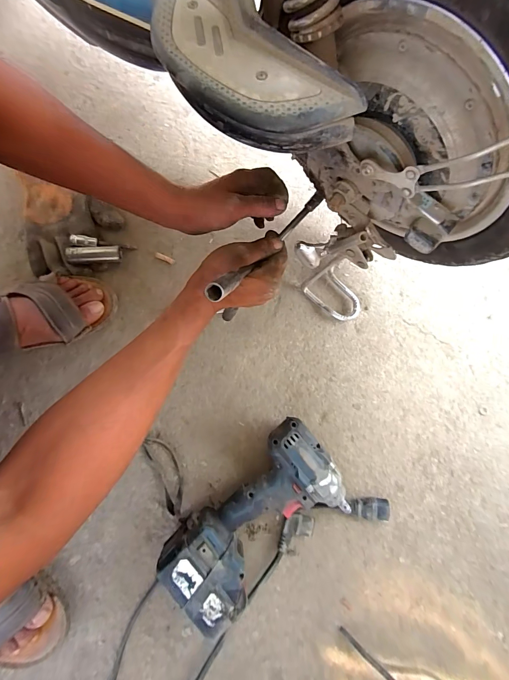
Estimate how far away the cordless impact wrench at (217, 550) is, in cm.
42.7
